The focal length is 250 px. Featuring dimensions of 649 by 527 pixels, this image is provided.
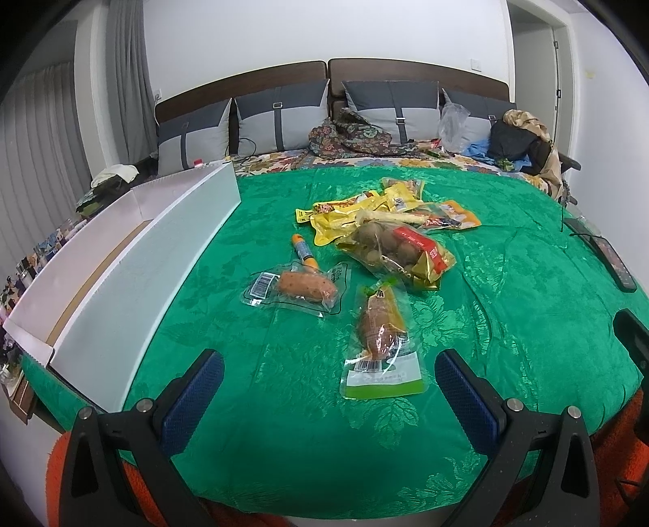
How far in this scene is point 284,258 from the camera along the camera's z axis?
1.115 ft

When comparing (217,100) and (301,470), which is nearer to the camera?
(301,470)

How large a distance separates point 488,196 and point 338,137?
0.919 meters

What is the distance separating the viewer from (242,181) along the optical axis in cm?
65.2

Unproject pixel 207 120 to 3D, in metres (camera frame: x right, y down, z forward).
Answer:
(-0.747, -0.987, 1.206)

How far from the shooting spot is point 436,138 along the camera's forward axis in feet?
3.848

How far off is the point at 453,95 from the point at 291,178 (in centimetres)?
130.4

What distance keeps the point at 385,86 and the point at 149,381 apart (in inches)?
63.24

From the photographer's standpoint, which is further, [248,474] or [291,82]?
[291,82]

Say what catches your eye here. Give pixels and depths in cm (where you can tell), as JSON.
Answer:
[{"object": "patterned cloth", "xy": [349, 138], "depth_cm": 114.7}, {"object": "small orange tube", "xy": [304, 253], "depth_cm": 31.9}, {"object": "long white box", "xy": [134, 260], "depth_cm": 21.8}, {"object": "clear sausage packet", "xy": [298, 286]}, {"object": "green bedspread", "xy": [507, 308], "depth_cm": 23.4}]

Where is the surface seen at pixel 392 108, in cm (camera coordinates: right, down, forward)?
(37.0, -95.6, 113.7)

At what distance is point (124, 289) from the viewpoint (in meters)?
0.201

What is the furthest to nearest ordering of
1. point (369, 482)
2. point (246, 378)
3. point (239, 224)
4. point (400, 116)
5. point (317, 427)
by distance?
point (400, 116) → point (239, 224) → point (246, 378) → point (317, 427) → point (369, 482)

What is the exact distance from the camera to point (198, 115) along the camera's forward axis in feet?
3.942

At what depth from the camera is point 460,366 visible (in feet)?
0.288

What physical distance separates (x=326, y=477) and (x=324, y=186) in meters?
0.538

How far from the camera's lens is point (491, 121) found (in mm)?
1056

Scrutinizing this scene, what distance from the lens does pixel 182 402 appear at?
6.8 cm
